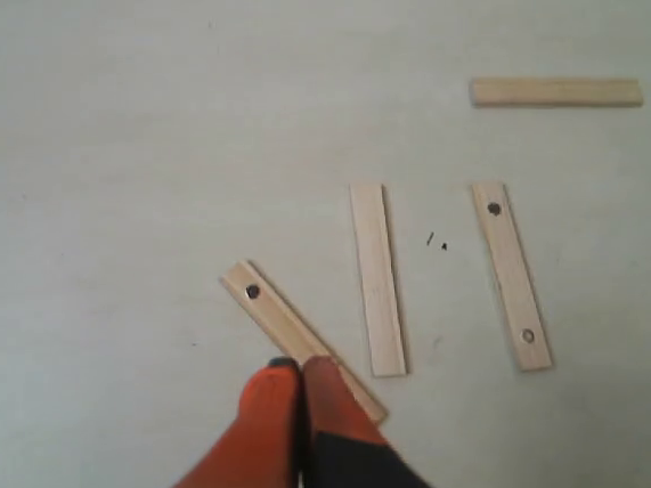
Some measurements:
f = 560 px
- Seen from the wrist camera, is moving the dotted stick seen at x=512, y=275 toward the plain stick seen at x=377, y=279 a move to the right or to the left?
- left
- From what you can see, is the dotted stick seen at x=512, y=275 too wide to fit between fingers opened to 0.046 m? Answer yes or no.
- no
- From this view, does the plain stick seen at x=377, y=279 appear narrower than 0.04 m? Answer yes or no.
- yes
